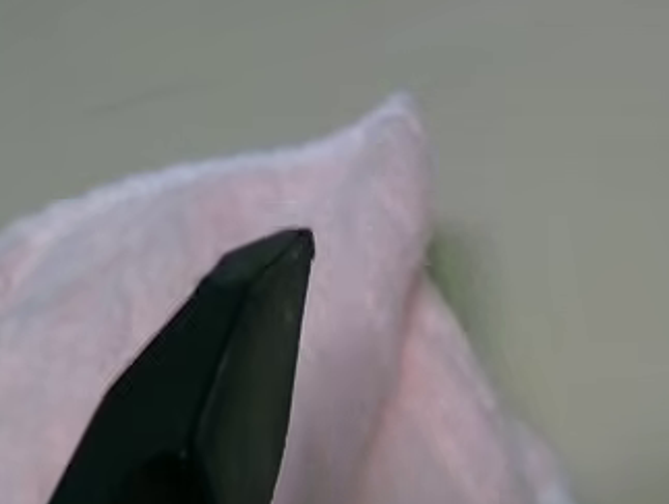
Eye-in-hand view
**What's the depth to pixel 286,71?**
18.2 inches

**Estimate the depth separation of pixel 593,21 relative to pixel 655,196.**
4.0 inches

**Taking depth into account, what's the distance between pixel 187,1 and pixel 655,196?**
14.9 inches

**How far is pixel 286,71 away from pixel 593,21?**
6.8 inches

**What's the camera's distance to pixel 607,461?**
9.5 inches

**How much is the distance from pixel 651,301 to pixel 166,162?**
10.1 inches

**What's the distance from my viewpoint to pixel 651,301?**
10.8 inches

